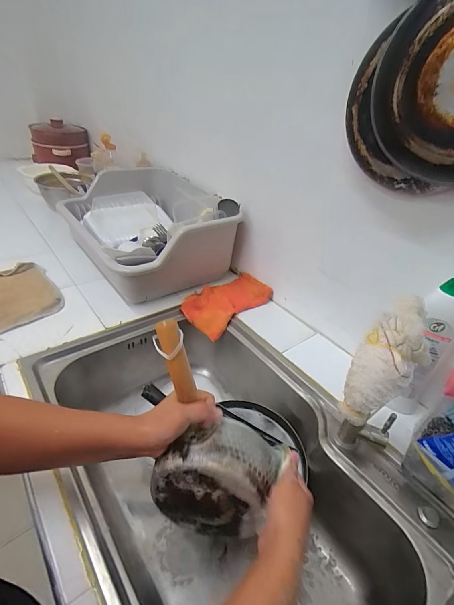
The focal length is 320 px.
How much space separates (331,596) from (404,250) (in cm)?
57.4

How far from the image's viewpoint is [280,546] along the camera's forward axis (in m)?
0.32

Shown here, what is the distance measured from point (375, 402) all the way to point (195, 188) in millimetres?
807

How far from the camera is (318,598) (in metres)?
0.51

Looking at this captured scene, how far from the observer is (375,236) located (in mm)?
583

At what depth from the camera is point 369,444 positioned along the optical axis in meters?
0.53

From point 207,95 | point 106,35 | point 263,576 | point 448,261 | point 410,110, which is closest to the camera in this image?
point 263,576

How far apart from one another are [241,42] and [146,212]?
0.56m

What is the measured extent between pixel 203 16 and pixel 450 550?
790 millimetres

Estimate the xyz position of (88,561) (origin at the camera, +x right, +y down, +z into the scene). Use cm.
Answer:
(-15.8, 29.6, 36.5)

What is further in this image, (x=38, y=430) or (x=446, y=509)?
(x=446, y=509)

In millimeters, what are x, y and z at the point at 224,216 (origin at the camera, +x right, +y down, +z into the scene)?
(-5, -207, 765)

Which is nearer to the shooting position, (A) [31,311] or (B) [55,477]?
(B) [55,477]

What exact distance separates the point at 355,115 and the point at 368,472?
1.766 ft

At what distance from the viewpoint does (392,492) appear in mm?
471

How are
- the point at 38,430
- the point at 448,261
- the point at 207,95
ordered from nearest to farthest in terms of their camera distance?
1. the point at 38,430
2. the point at 448,261
3. the point at 207,95

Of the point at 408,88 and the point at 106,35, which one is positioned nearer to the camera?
the point at 408,88

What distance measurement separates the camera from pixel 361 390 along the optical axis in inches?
10.89

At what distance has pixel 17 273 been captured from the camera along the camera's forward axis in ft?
2.63

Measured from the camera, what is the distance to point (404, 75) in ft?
1.21

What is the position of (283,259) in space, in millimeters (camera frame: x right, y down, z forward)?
(142, -108, 806)

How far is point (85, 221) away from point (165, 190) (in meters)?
0.27

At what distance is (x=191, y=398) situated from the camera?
0.38 m
